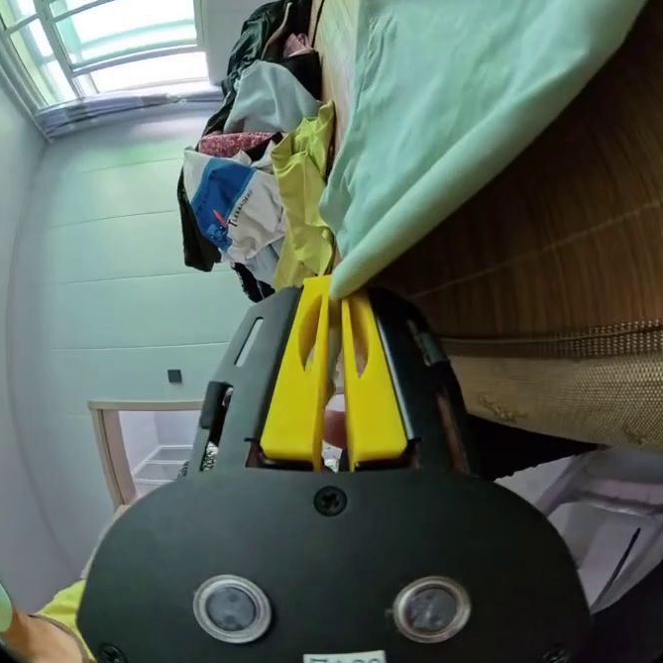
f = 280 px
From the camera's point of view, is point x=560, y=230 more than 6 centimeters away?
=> yep
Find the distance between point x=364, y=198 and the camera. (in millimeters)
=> 265 millimeters
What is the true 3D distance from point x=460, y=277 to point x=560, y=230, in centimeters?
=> 7.3 centimeters
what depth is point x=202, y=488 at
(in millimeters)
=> 51 millimeters
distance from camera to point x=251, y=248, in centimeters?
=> 75.5 centimeters
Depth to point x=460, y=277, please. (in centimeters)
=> 15.8 centimeters
